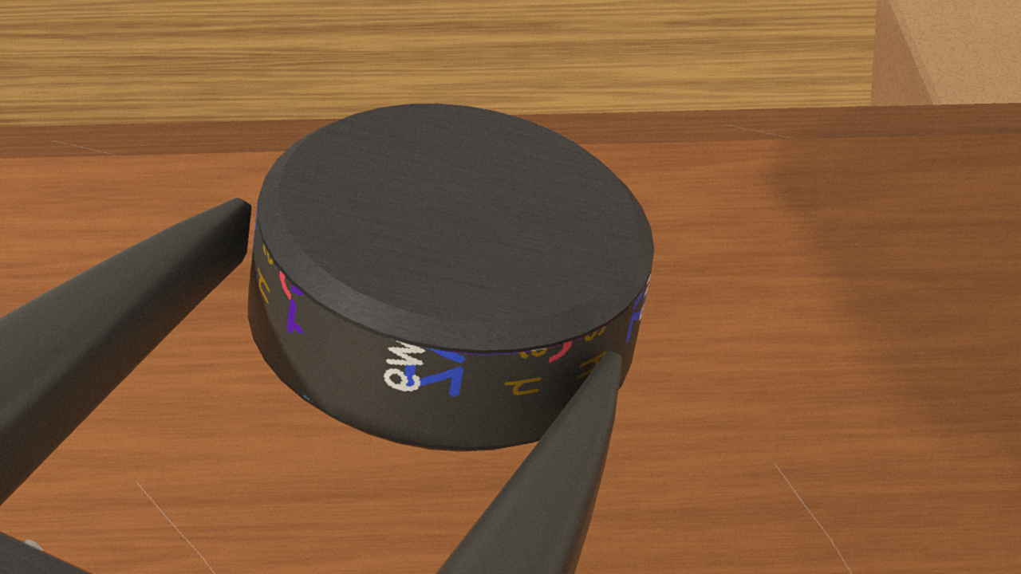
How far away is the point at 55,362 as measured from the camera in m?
0.547

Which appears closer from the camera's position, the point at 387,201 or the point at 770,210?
the point at 387,201

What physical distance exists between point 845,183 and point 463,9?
9.578 ft

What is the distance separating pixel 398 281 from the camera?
572mm

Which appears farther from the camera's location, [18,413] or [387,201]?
[387,201]

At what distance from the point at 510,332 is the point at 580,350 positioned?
1.8 centimetres

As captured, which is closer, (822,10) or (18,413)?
(18,413)

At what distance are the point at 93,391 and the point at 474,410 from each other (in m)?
0.077

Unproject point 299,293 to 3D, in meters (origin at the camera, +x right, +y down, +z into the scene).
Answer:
(-0.043, 0.001, 0.574)

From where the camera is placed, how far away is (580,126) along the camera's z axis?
2.484 feet

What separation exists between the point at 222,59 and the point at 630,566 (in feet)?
9.036

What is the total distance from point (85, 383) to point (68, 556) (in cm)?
25.3

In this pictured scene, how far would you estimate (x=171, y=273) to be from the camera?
1.899 feet

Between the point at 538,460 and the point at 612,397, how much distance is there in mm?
29

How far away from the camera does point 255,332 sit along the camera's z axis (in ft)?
1.961

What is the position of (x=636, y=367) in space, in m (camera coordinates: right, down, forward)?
(0.035, 0.022, 0.780)

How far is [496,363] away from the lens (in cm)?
56.8

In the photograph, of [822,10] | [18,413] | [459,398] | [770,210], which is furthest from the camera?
[822,10]

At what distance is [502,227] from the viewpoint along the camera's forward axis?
59.2 cm

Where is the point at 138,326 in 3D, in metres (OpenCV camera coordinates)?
(-0.076, 0.008, 0.571)

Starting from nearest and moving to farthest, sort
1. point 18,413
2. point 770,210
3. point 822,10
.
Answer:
point 18,413, point 770,210, point 822,10

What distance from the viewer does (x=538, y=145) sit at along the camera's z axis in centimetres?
61.7

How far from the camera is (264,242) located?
1.915 feet
